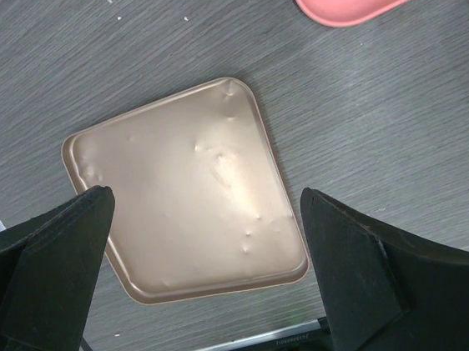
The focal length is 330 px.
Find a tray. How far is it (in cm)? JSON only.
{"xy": [204, 226], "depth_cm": 29.8}
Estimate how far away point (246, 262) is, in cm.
29.9
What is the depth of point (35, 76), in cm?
29.3
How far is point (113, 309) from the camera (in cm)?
35.9
